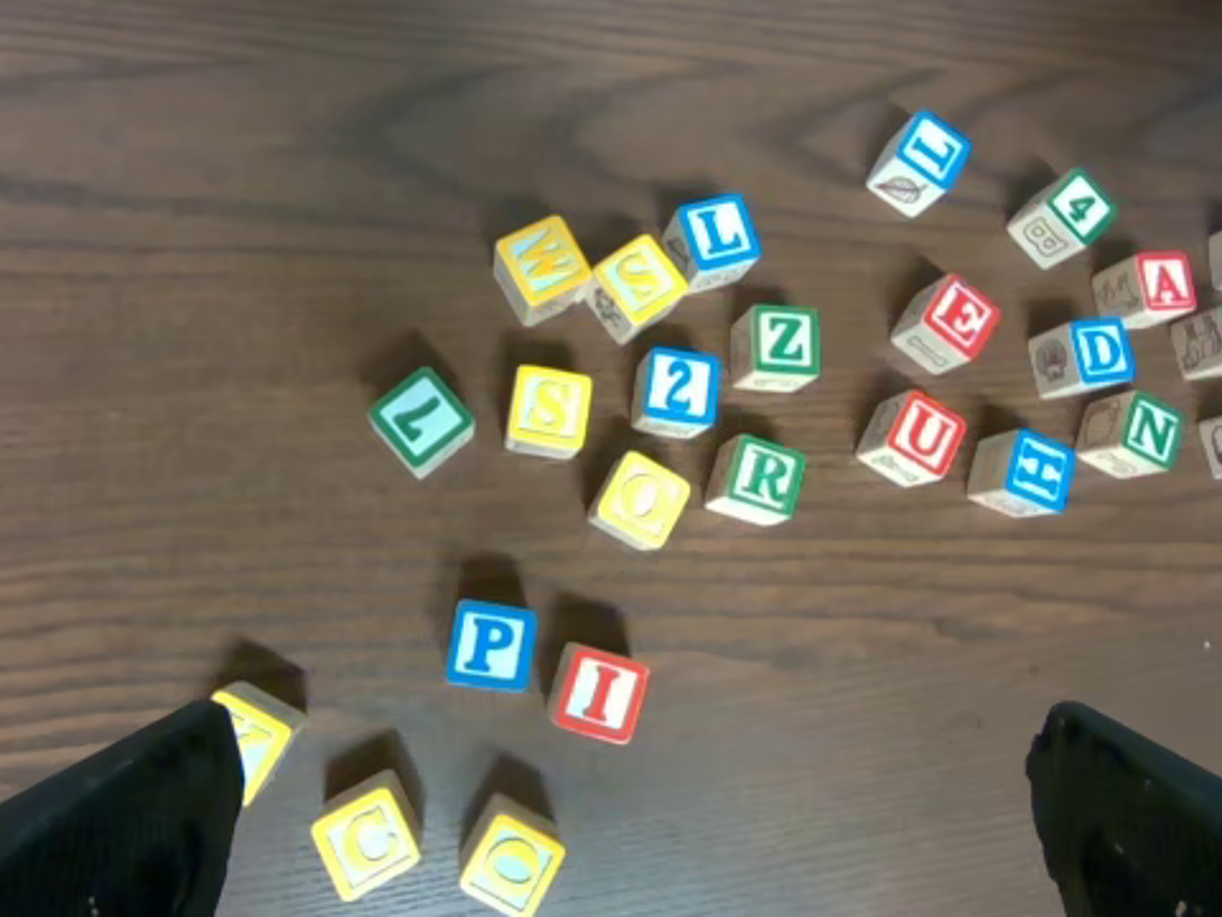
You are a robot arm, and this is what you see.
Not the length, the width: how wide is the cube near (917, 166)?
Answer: about 3.5 cm
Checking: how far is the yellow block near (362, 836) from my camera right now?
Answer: about 29.1 cm
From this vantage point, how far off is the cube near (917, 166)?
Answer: about 37.9 cm
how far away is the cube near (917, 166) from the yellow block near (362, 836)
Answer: about 36.2 cm
